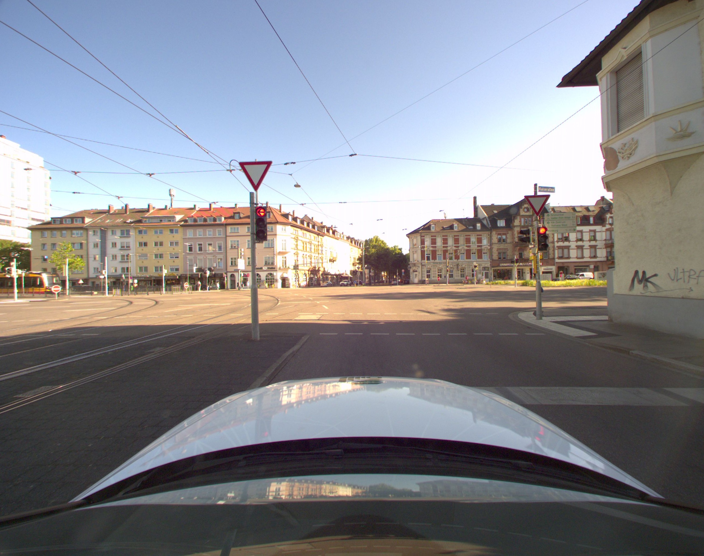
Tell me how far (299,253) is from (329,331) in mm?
58376

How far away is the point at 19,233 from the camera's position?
7597cm

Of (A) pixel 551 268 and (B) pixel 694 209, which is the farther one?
(A) pixel 551 268

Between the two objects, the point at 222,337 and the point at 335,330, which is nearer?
the point at 222,337

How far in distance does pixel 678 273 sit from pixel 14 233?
12595 cm

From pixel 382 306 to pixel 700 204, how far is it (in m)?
10.2

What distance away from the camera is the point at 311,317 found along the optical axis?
967cm

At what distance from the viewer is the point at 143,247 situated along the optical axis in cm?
5853

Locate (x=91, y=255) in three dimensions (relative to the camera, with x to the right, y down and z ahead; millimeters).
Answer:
(-59218, -4725, 58654)

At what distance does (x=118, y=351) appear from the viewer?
547cm

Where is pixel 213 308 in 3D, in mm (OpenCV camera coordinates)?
(-7386, 1644, 13595)

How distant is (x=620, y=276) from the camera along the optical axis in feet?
24.3

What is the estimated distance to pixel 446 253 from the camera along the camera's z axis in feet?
172

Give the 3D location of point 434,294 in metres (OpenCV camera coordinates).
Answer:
(6.28, 1.41, 21.31)

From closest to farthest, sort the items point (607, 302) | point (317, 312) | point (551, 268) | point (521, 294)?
point (607, 302) → point (317, 312) → point (521, 294) → point (551, 268)

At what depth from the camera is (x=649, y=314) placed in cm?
659

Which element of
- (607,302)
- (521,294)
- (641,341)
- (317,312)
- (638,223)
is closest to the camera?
(641,341)

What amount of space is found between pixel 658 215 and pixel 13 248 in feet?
361

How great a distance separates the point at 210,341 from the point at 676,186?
11278mm

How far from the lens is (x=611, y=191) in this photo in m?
7.50

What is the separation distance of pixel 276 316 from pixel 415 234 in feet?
170

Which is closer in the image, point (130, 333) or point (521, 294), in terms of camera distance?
point (130, 333)

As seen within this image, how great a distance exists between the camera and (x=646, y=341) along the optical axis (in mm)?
5557
